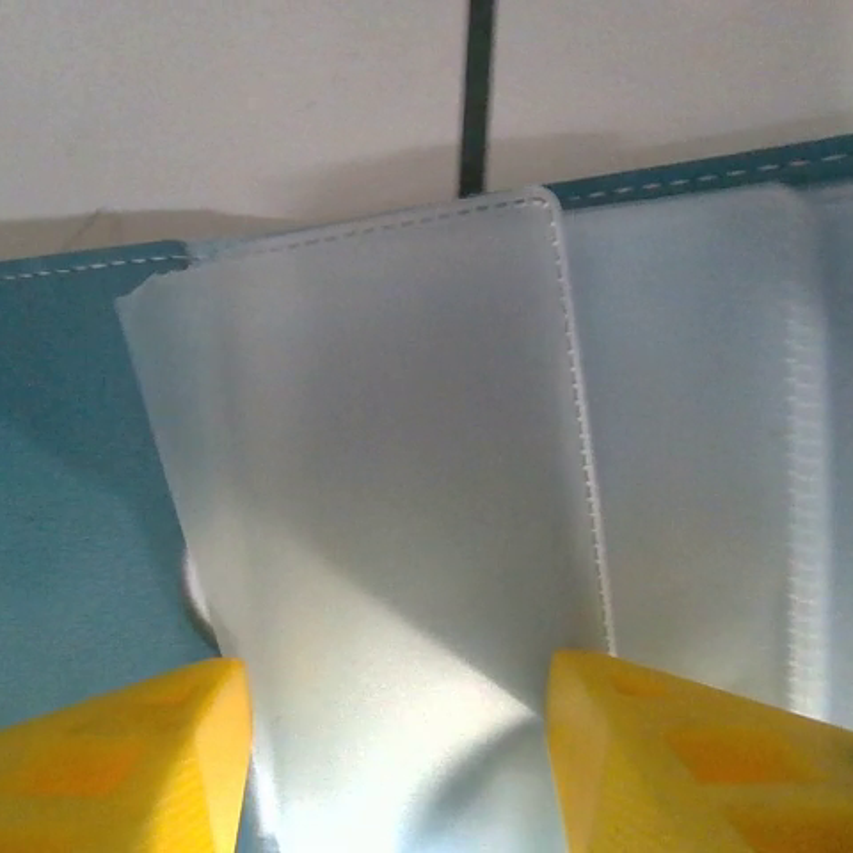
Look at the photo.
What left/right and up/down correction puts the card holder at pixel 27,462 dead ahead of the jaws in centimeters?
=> left: 5.8, up: 1.9
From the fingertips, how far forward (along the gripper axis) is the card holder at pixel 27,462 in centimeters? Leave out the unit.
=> 2.9
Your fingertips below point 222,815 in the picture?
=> no
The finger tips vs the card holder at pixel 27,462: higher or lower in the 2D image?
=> lower
